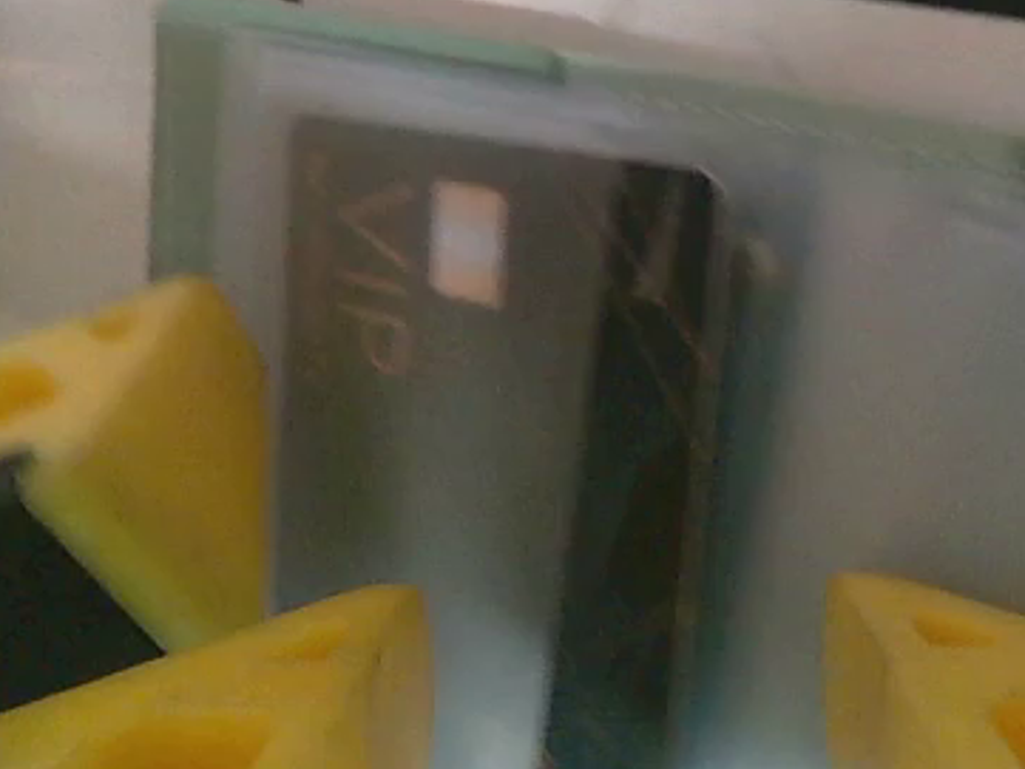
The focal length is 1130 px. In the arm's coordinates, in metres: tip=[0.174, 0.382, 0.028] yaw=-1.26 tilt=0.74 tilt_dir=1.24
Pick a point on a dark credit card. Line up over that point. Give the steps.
Dark credit card: at (501, 370)
Going straight down, the gripper lands at: (687, 603)
Offset right in the picture ≈ -0.020 m
Offset up in the picture ≈ 0.020 m
Picture right, in the arm's axes = (cos(yaw), sin(yaw)) = (cos(-1.26), sin(-1.26)) = (0.306, -0.952)
Picture up, in the arm's axes = (-sin(yaw), cos(yaw)) = (0.952, 0.306)
Move = offset right × picture right + offset up × picture up = -0.020 × (0.306, -0.952) + 0.020 × (0.952, 0.306) = (0.013, 0.025) m
Target = tip + move = (0.174, 0.382) + (0.013, 0.025) = (0.187, 0.407) m
Length of the move = √(0.013² + 0.025²) = 0.028 m
Already lined up (within 0.02 m)? 0.028 ≥ 0.02, so no
